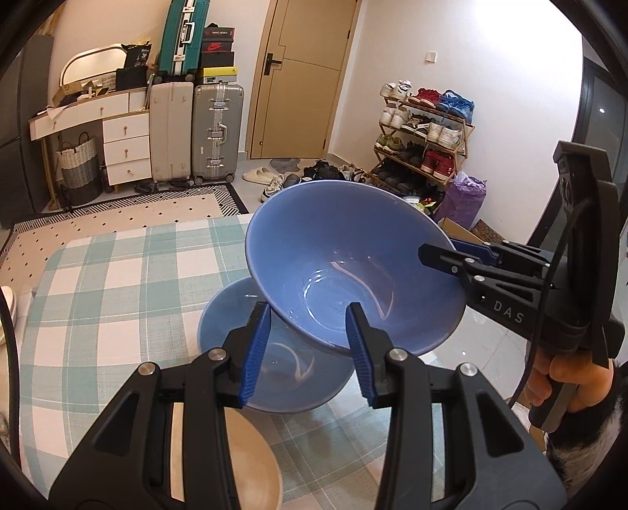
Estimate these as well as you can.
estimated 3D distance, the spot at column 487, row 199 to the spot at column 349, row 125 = 1.77 meters.
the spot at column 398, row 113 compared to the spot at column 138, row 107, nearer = The spot at column 138, row 107.
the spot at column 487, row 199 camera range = 1.53 meters.
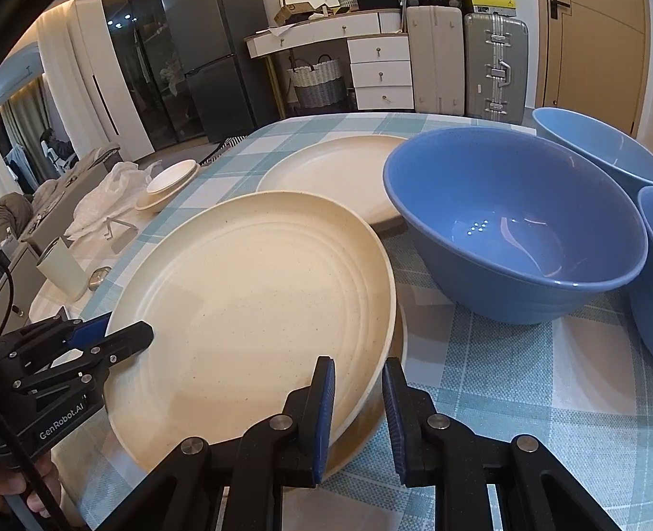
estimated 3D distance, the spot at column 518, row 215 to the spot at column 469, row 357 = 0.14 meters.
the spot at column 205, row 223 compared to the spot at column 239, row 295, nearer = The spot at column 239, row 295.
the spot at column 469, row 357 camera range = 0.18 meters.
